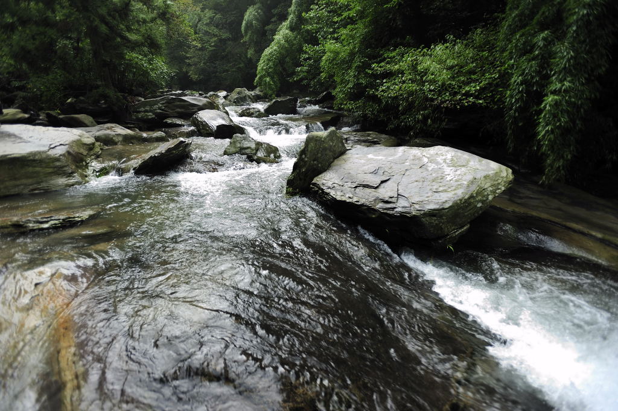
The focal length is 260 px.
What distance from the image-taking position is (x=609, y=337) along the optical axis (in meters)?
2.45

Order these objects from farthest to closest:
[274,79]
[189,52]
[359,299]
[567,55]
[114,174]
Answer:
1. [189,52]
2. [274,79]
3. [114,174]
4. [567,55]
5. [359,299]

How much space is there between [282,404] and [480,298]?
2.50m

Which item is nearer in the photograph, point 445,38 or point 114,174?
point 114,174

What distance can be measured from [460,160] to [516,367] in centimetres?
291

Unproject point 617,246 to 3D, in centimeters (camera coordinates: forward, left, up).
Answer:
(343, -400, -53)

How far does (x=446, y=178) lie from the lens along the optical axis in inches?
153

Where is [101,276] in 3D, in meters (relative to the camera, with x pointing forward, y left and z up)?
(2.64, 2.07, -0.71)

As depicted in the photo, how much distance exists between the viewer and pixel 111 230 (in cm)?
363

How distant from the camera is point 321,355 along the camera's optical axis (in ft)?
6.66

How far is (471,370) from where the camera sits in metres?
2.14

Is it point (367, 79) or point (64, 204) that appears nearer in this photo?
point (64, 204)

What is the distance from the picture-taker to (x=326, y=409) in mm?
1650

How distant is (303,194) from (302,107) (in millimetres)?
12842

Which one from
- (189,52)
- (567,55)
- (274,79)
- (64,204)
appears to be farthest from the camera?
(189,52)

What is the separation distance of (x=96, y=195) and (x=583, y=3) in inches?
326

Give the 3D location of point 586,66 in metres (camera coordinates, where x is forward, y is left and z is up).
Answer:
(3.76, -3.95, 1.97)

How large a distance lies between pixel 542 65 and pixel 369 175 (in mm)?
3189

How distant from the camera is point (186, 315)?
2.17m

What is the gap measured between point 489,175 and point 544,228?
116 centimetres

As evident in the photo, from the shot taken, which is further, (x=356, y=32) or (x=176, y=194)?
(x=356, y=32)

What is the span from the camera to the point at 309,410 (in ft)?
5.38

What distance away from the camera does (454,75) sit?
607 centimetres
